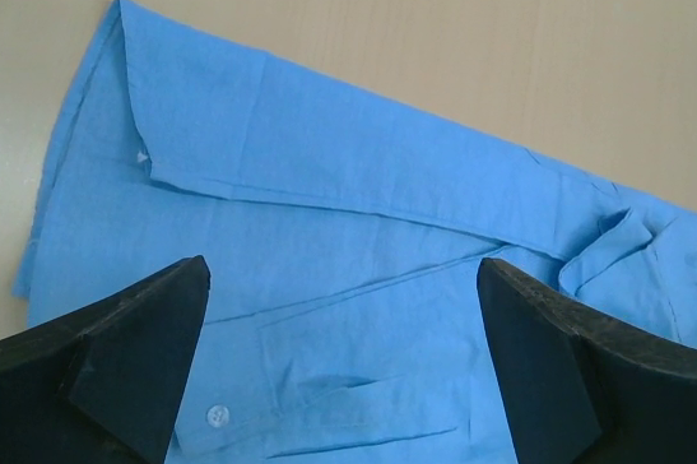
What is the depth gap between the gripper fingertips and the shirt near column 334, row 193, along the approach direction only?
124 mm.
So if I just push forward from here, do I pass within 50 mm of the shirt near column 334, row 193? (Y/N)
N.
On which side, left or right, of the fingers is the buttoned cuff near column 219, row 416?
Left.
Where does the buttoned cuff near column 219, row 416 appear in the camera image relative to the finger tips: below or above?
Below.
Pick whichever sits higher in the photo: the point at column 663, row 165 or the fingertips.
The point at column 663, row 165.
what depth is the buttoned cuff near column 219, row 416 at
263 mm.
